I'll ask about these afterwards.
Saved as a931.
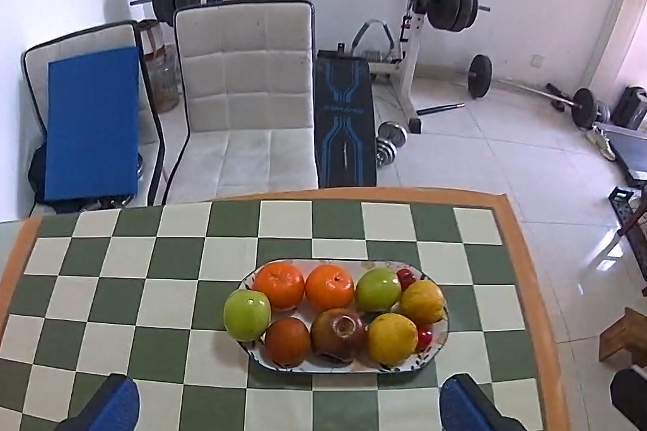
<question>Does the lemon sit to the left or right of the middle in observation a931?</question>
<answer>right</answer>
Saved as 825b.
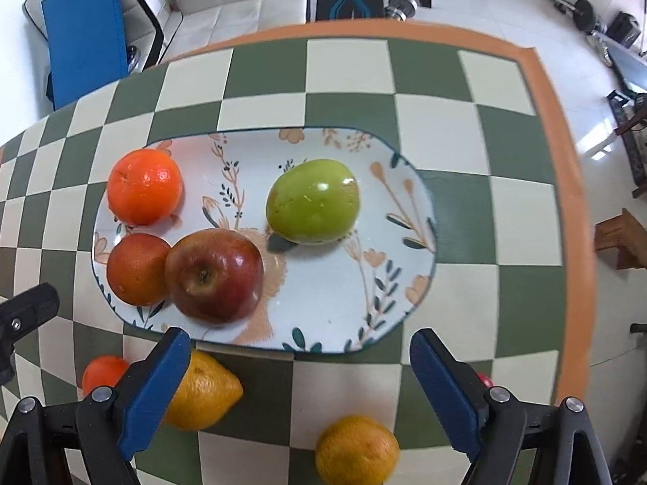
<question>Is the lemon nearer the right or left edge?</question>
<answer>left</answer>
